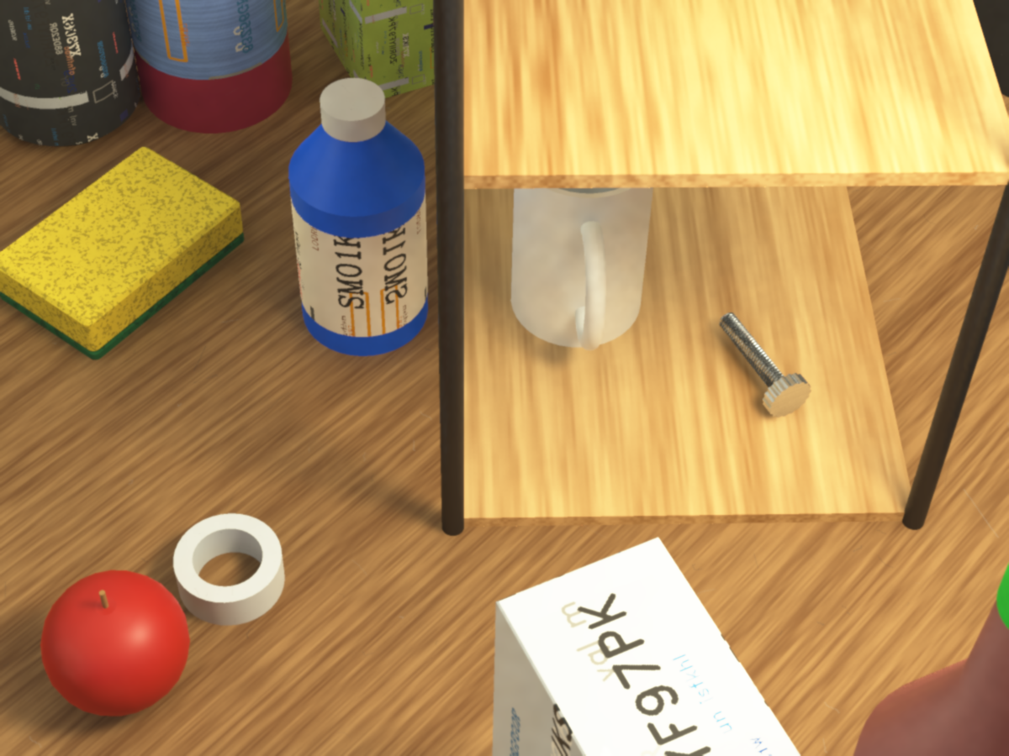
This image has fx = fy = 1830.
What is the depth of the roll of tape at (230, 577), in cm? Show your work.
True size ≈ 5.3 cm
Edges: (217, 515), (241, 623)
Apparent size = √((241 - 217)² + (623 - 515)²) = 111 px
Depth = focal length × true size / apparent size = 1830 × 5.3 / 111 = 87.4 cm
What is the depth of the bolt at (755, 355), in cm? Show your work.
True size ≈ 6.3 cm
Edges: (723, 315), (797, 408)
Apparent size = √((797 - 723)² + (408 - 315)²) = 119 px
Depth = focal length × true size / apparent size = 1830 × 6.3 / 119 = 96.9 cm
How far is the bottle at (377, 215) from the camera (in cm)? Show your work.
True size ≈ 6.4 cm
Edges: (292, 219), (425, 214)
Apparent size = √((425 - 292)² + (219 - 214)²) = 133 px
Depth = focal length × true size / apparent size = 1830 × 6.4 / 133 = 88.1 cm
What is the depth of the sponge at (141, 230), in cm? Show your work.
True size ≈ 11.6 cm
Edges: (32, 319), (202, 181)
Apparent size = √((202 - 32)² + (319 - 181)²) = 219 px
Depth = focal length × true size / apparent size = 1830 × 11.6 / 219 = 96.9 cm
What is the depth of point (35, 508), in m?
0.871
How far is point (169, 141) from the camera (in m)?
1.038
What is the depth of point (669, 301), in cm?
95.5
